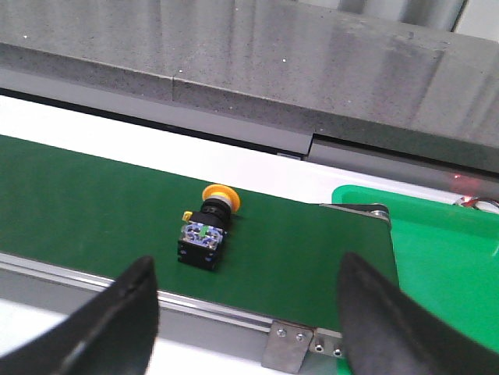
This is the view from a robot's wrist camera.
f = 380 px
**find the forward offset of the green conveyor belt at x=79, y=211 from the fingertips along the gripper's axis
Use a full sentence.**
Projected onto the approach axis, the distance from the fingertips to the green conveyor belt at x=79, y=211 comes to 23.1 cm.

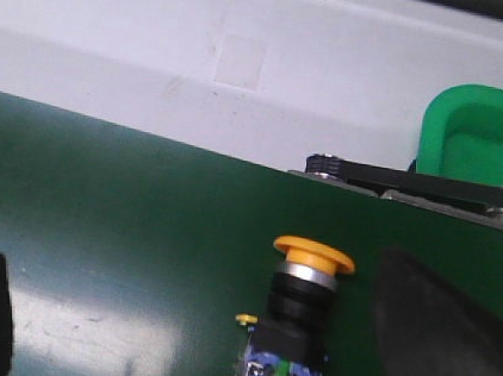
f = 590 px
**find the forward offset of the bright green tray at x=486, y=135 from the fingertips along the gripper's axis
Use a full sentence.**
Projected onto the approach axis, the distance from the fingertips to the bright green tray at x=486, y=135 comes to 25.9 cm.

